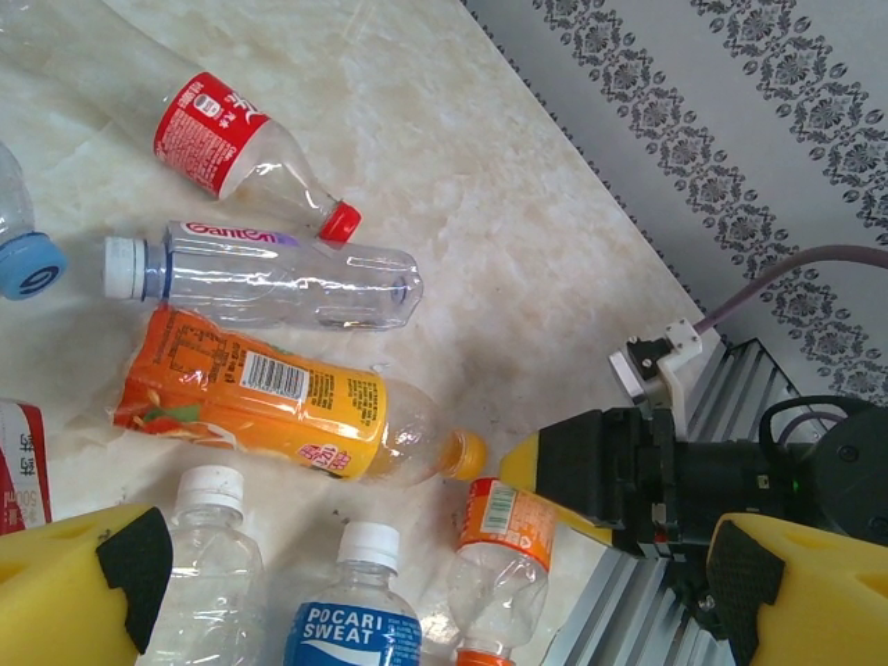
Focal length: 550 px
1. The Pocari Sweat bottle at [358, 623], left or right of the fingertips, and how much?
1.4 inches to the left.
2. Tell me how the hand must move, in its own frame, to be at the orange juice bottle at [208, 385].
4.1 inches to the left / 2.2 inches down / 5.6 inches forward.
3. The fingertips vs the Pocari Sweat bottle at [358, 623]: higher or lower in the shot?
Higher.
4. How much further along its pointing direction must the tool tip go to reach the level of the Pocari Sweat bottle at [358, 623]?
3.5 inches.
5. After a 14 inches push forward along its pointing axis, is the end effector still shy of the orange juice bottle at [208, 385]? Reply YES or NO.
NO.
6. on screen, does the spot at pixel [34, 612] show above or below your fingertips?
Below.
